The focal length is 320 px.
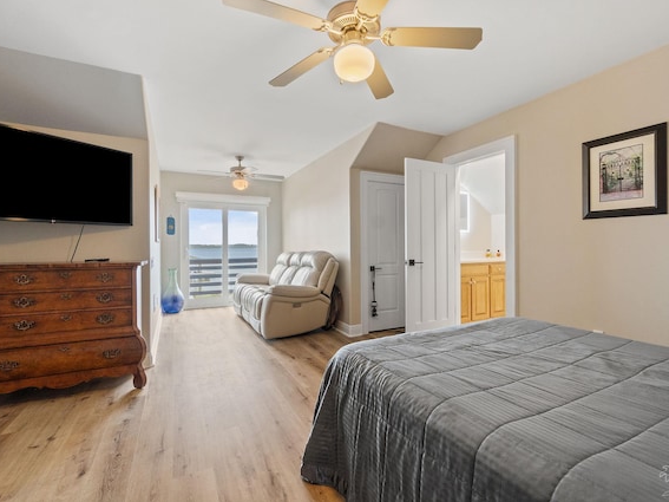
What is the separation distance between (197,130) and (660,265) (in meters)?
4.27

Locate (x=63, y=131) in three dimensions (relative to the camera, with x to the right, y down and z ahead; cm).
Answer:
(-227, -100, 276)

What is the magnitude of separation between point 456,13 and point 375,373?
6.33 feet

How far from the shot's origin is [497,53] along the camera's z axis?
6.82 feet

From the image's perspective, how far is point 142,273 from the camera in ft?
10.0

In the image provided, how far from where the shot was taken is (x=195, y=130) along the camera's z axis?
362cm

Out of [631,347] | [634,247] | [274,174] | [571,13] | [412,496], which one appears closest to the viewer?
[412,496]

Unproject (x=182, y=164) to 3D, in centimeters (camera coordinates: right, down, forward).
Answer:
(-243, -138, 521)

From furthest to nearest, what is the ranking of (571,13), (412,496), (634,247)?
(634,247), (571,13), (412,496)

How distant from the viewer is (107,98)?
254 centimetres

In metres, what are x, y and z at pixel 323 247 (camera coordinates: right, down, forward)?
(-0.15, -0.05, 4.68)

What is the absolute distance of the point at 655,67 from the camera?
199cm

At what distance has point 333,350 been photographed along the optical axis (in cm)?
341

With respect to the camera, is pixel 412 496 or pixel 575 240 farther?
pixel 575 240

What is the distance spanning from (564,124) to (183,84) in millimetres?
3080

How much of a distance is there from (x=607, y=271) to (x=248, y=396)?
281 centimetres

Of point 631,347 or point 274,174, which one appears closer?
point 631,347

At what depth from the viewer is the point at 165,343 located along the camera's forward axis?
3.74 meters

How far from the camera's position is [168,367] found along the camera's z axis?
295 cm

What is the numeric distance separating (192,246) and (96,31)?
4.31 metres

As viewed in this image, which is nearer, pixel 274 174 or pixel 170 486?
pixel 170 486

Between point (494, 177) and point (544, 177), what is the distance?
7.37ft

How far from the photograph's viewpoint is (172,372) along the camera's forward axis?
2.84 metres
